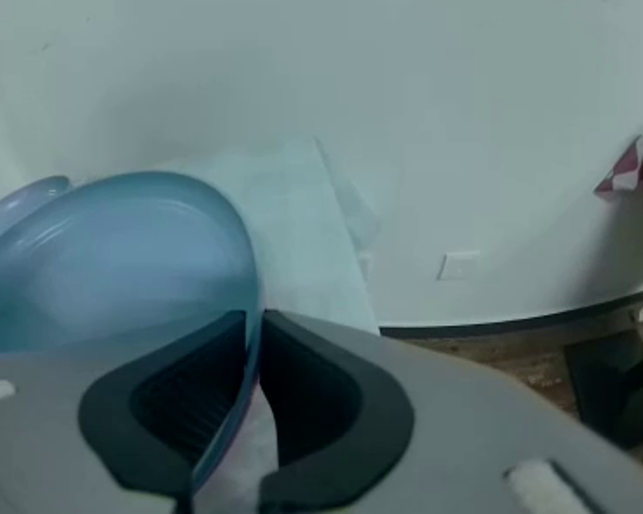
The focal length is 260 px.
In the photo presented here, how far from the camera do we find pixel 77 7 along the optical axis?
0.676 ft

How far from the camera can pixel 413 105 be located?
372mm

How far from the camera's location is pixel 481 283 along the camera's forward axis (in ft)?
2.18

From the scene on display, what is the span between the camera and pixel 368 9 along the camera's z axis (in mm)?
268

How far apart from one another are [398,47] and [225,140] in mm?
336

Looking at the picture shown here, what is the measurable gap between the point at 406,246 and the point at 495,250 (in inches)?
8.34

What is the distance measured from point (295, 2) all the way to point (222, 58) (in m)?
0.15

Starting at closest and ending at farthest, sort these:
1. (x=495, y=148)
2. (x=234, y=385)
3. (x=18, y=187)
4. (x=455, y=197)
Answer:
(x=234, y=385) < (x=495, y=148) < (x=455, y=197) < (x=18, y=187)

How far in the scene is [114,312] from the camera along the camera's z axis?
0.464 feet

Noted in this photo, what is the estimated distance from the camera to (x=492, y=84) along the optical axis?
0.34 m

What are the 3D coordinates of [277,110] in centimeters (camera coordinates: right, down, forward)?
(-6.5, -24.1, 38.7)

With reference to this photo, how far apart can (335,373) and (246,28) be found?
0.44 meters

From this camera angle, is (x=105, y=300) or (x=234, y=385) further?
(x=105, y=300)

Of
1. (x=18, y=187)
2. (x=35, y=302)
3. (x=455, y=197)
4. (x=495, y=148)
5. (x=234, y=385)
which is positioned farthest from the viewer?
(x=18, y=187)

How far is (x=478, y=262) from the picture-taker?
0.61 m

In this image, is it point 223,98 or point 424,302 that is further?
point 424,302

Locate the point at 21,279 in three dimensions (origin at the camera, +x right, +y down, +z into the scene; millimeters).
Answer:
(-227, 38, 130)

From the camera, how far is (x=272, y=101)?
376 mm

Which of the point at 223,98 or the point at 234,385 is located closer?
the point at 234,385

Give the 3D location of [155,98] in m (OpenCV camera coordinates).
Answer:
(-0.308, -0.289, 0.366)

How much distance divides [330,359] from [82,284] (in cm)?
17.8

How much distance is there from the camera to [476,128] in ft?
1.29

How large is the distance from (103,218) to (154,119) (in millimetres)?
380
